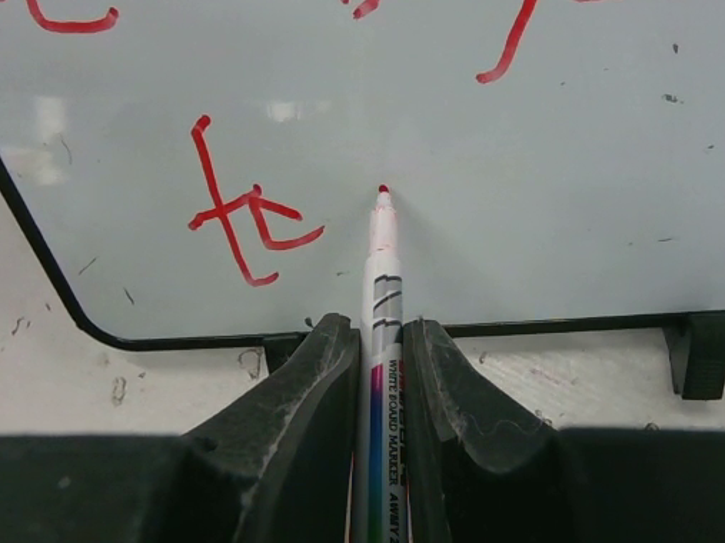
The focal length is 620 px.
the camera and point (113, 277) more than 100 mm apart? (yes/no)

yes

Figure out the depth difference between point (226, 113) and the closer point (612, 536)

149 mm

How far apart, point to point, are point (226, 113) and point (166, 416)?

136 mm

Which sits closer to the camera, point (20, 50) or point (166, 416), in this frame?

point (20, 50)

How far off is point (208, 403) from whoever took this picture?

253 mm

Tell me the distance between point (113, 277) and point (612, 536).

216 mm

